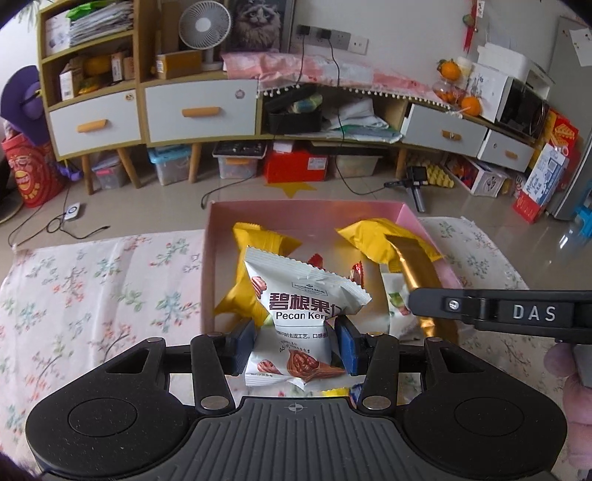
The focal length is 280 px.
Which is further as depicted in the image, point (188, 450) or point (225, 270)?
point (225, 270)

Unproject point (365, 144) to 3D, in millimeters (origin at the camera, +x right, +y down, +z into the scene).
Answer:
(255, -417, 954)

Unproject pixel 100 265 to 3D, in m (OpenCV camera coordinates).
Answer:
(-0.231, 0.012, 0.266)

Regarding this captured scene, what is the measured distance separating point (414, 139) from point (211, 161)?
804mm

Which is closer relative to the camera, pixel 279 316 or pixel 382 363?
pixel 382 363

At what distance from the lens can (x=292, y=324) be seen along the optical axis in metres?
0.131

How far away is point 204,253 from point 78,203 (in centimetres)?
95.3

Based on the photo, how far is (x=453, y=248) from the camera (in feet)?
1.194

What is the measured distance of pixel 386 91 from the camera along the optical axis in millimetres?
818

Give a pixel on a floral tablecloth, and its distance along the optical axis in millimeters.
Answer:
(92, 296), 238 millimeters

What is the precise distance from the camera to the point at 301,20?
0.781 m

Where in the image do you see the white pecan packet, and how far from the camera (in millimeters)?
(296, 315), 132 millimeters

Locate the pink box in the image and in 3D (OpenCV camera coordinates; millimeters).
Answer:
(407,214), at (144, -54, 339)

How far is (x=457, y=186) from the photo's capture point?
1244mm

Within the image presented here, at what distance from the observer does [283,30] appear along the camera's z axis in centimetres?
78.9

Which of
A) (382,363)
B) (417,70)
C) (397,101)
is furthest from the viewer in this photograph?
(417,70)

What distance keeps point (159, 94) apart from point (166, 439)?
2.977 feet

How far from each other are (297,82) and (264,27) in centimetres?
33.4

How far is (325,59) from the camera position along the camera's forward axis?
2.581ft

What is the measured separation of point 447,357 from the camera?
0.082 m
